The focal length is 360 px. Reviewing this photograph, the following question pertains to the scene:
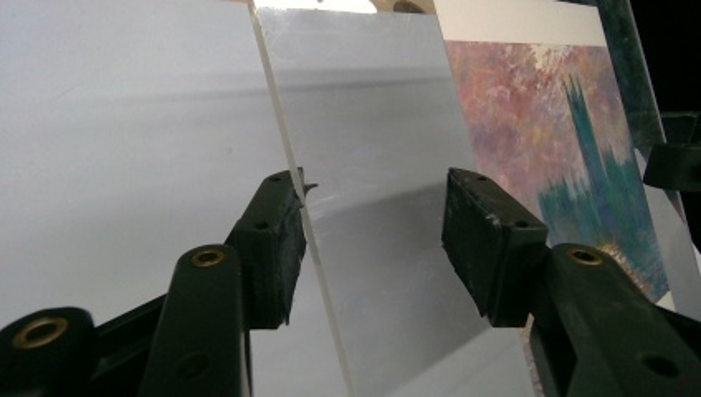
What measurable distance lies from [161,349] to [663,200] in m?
0.241

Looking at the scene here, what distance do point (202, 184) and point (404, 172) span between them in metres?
0.122

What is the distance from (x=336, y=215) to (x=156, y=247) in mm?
111

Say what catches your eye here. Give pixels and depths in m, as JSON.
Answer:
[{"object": "sheet", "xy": [372, 124], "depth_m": 0.101}]

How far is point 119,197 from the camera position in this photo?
164 millimetres

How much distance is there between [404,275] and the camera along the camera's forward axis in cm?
10.0

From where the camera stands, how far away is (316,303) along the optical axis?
0.613ft

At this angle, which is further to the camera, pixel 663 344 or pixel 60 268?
pixel 60 268

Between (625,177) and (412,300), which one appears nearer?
(412,300)

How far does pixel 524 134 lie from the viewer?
14.0 centimetres

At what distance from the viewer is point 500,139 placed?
129 mm

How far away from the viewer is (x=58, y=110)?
16.6 centimetres

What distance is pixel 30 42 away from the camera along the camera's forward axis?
0.172 meters

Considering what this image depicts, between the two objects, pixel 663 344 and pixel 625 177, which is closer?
pixel 663 344

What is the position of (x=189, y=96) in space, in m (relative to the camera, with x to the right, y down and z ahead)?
(-0.090, -0.057, 0.199)

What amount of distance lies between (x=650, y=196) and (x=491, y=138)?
127 millimetres

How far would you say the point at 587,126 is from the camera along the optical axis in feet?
0.567

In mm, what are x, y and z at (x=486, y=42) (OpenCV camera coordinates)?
(50, -58, 132)
